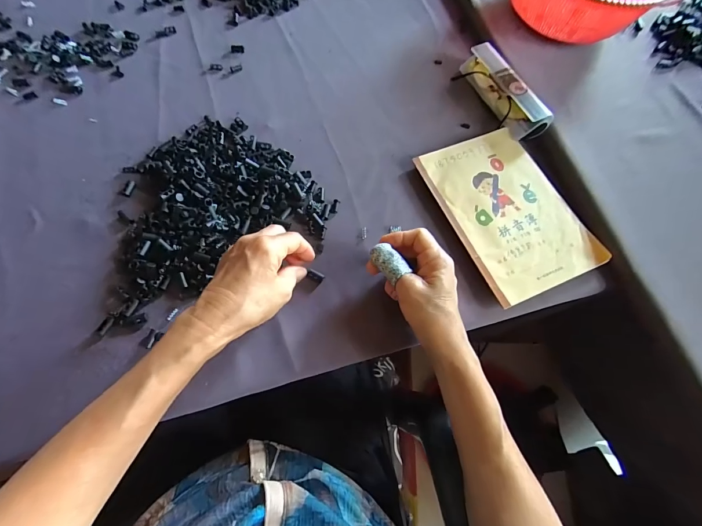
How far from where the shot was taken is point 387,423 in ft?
1.519

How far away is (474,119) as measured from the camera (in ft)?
1.494

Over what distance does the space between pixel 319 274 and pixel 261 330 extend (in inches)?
3.21

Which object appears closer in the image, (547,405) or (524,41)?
(524,41)

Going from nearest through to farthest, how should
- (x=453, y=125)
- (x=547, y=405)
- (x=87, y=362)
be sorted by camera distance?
1. (x=87, y=362)
2. (x=453, y=125)
3. (x=547, y=405)

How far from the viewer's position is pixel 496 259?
36.9cm

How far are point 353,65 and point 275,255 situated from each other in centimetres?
35.9

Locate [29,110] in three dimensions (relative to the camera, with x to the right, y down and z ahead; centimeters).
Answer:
(-40.9, -19.4, 41.8)

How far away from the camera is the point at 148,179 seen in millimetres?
383

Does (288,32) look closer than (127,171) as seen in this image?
No

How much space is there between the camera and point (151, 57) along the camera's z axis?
0.463 meters

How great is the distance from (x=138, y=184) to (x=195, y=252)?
0.121 metres

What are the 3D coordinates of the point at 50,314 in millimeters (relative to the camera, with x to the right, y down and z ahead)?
(-294, 50, 321)

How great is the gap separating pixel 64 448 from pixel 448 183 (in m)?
0.415

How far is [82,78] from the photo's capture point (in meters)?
0.442

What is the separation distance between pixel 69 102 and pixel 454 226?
0.513 meters

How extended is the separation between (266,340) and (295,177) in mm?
193

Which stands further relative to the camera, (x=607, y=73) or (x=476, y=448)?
(x=607, y=73)

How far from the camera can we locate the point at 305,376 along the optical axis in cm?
32.4

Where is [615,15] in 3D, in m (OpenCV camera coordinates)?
(0.377, -0.352, 0.467)

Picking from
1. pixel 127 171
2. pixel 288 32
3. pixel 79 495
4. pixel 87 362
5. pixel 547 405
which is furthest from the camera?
pixel 547 405

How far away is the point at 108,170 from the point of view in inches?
15.35

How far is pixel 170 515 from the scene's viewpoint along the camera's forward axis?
0.909 ft
